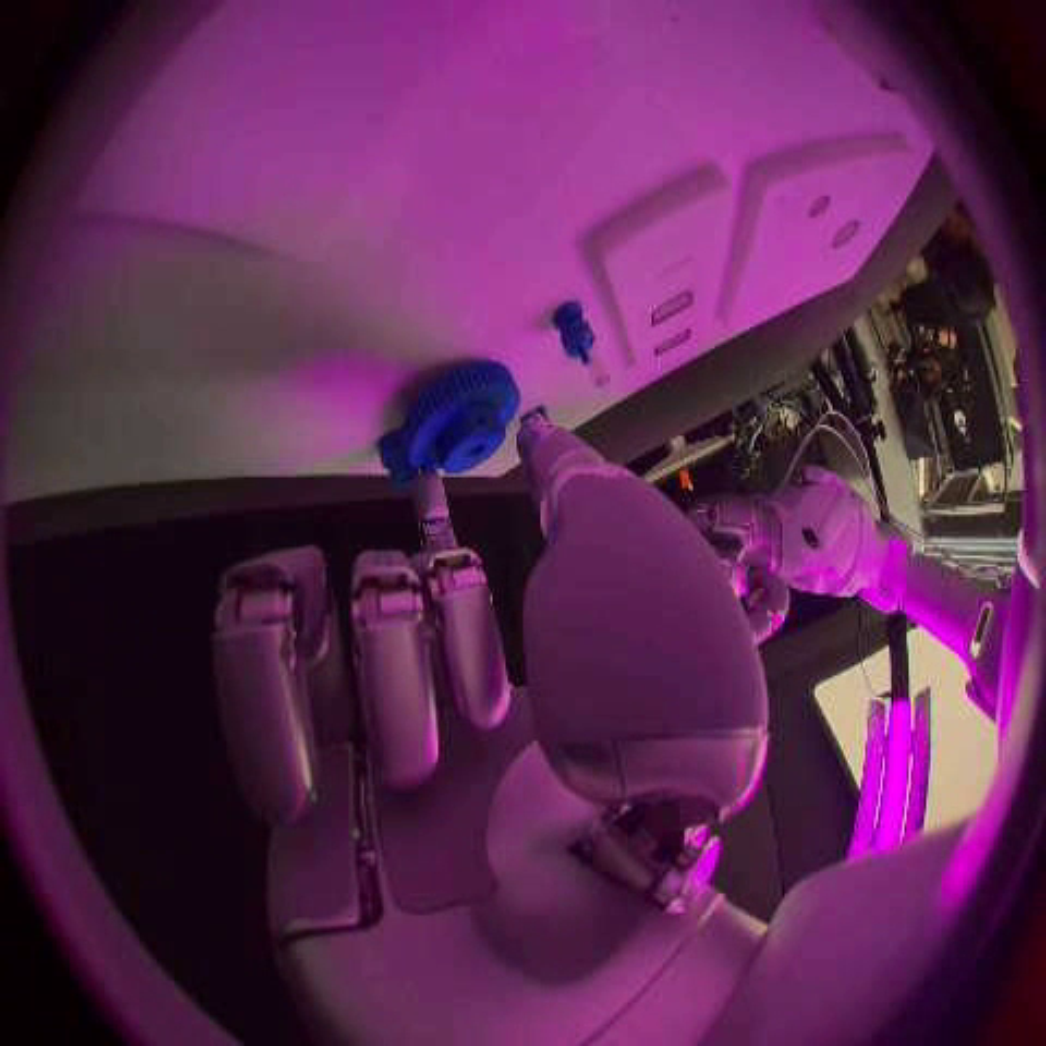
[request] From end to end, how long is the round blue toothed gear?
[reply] ~74 millimetres.
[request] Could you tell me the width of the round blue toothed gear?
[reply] ~42 millimetres.
